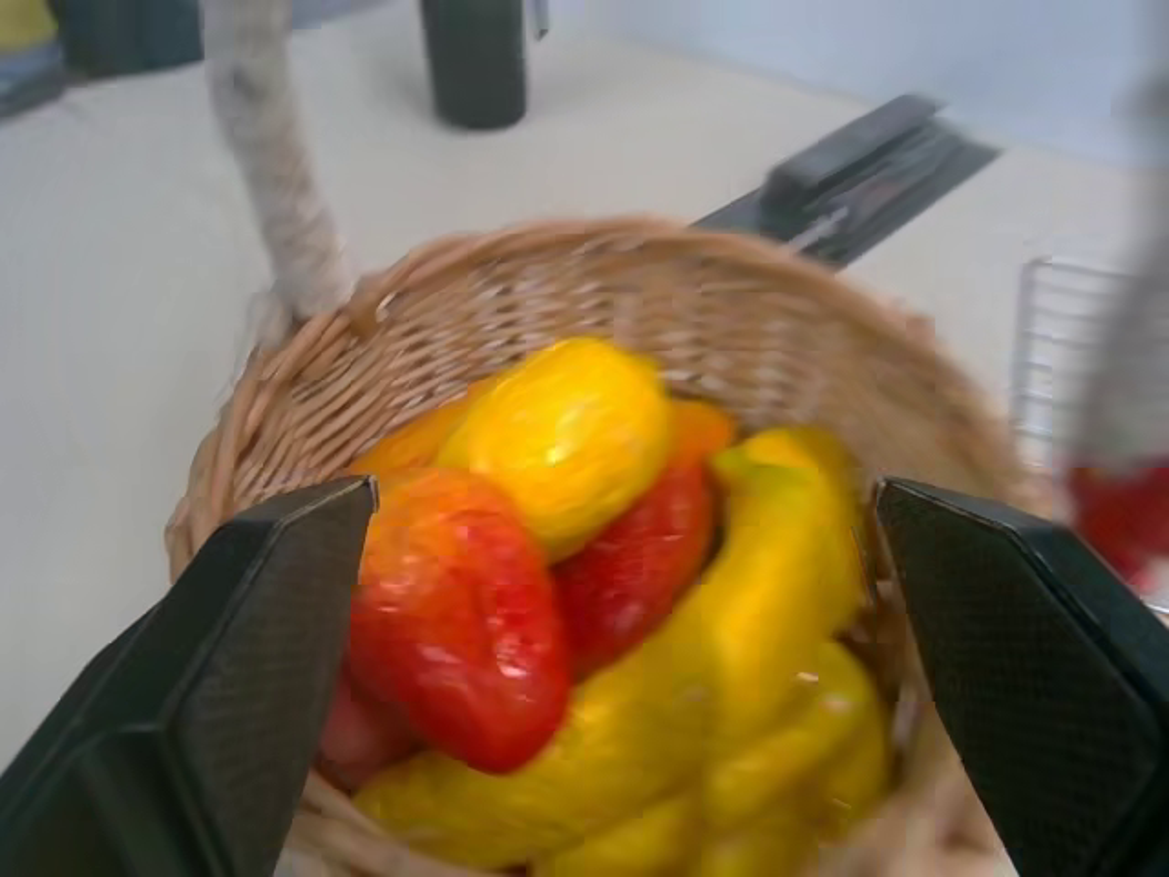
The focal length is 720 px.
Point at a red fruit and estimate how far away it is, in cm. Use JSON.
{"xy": [459, 623], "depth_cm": 15.0}
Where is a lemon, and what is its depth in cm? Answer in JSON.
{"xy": [558, 430], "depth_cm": 18.6}
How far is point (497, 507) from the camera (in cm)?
17.0
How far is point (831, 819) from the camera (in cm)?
17.0
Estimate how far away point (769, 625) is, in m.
0.165
